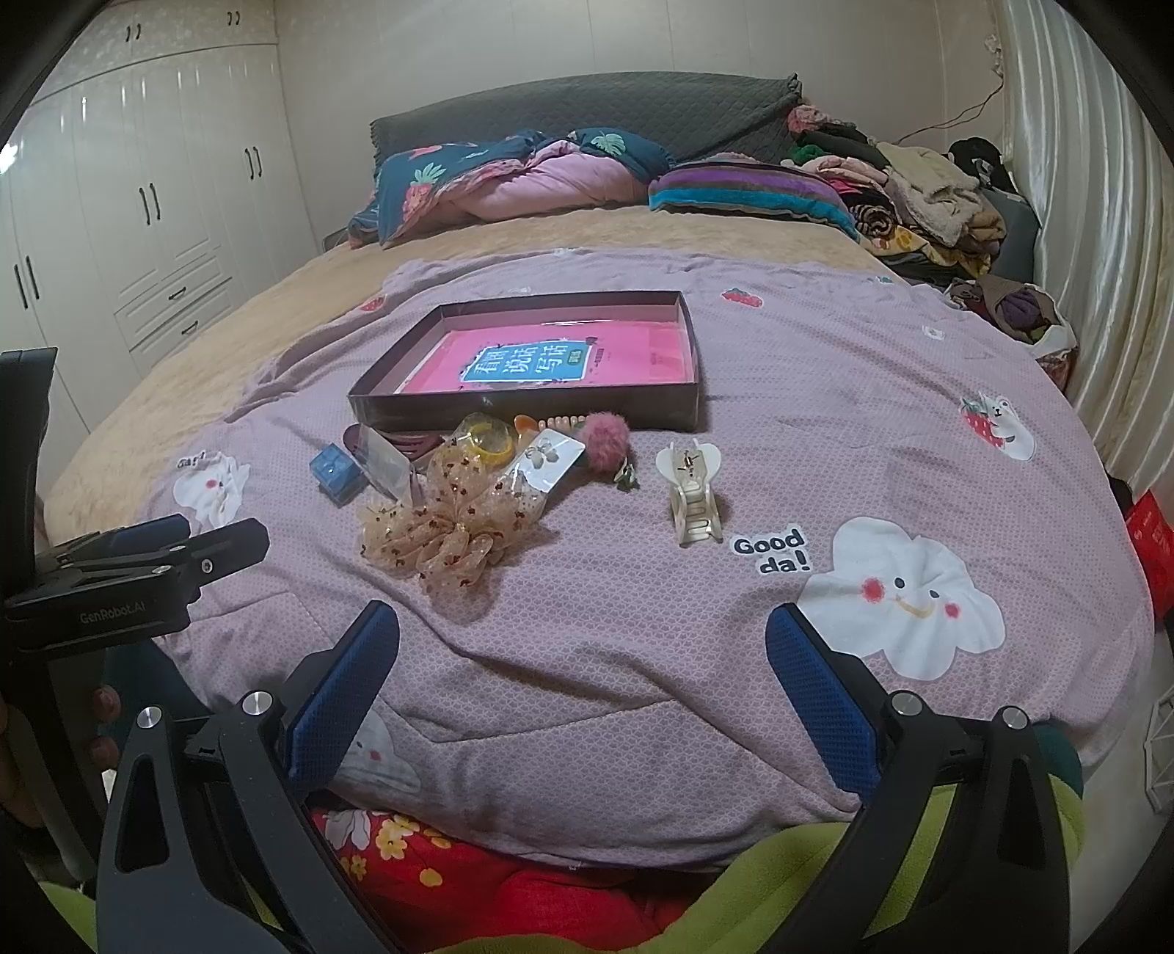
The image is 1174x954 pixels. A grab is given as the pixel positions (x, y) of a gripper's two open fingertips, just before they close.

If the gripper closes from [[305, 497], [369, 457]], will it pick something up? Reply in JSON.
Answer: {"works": false, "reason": "blocked"}

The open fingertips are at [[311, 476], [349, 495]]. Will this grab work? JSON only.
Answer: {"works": true}

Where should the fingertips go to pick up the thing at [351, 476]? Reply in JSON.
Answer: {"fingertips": [[316, 505], [357, 452]]}

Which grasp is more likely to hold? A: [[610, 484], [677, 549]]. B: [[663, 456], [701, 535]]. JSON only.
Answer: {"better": "B", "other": "misses"}

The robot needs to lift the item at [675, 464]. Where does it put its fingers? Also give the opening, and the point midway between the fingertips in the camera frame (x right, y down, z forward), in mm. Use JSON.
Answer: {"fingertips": [[638, 487], [733, 495]], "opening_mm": 60, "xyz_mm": [64, 6, 277]}

